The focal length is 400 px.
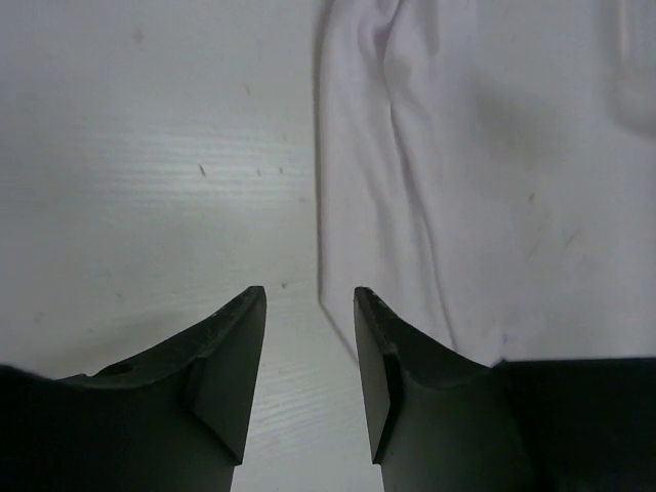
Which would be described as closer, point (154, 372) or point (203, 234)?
point (154, 372)

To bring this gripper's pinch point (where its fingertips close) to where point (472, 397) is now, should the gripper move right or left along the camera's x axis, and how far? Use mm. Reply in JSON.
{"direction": "right", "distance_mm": 21}

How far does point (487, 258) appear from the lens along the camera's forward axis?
0.34 metres

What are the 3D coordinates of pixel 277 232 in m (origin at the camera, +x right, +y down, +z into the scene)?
(-0.024, -0.011, 0.223)

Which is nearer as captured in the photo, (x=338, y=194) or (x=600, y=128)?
(x=338, y=194)

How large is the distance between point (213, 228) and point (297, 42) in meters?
0.12

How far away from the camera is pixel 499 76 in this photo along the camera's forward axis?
352 millimetres

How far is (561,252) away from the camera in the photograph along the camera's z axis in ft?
1.34

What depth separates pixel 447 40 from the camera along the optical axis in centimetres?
31.1

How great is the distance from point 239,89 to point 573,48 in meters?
0.41

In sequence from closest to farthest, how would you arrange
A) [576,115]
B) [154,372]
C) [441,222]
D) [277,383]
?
[154,372] → [277,383] → [441,222] → [576,115]

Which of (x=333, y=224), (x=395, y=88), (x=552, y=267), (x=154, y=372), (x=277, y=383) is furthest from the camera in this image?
(x=552, y=267)

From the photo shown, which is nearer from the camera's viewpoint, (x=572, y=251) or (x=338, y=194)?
(x=338, y=194)

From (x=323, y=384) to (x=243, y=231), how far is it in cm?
10.4

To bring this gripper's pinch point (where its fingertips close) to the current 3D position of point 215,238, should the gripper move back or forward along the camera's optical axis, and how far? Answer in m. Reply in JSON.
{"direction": "forward", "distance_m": 0.054}

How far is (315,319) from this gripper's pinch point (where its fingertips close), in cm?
9.0

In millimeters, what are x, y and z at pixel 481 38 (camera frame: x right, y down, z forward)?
(137, -182, 337)

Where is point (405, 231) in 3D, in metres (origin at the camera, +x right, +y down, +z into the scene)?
(0.060, -0.014, 0.281)

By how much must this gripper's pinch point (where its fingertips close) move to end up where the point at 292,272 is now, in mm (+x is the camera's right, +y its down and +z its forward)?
(-11, -5, 79)

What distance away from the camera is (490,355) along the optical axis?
337 millimetres

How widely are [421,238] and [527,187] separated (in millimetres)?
157

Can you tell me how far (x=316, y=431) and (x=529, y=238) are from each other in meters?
0.27

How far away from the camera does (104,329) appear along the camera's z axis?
0.17 metres

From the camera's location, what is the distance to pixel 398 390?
0.08 meters

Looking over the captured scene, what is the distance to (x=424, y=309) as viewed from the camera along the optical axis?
11.44 inches

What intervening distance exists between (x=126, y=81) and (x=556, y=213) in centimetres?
40.1

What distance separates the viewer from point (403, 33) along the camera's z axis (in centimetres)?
28.3
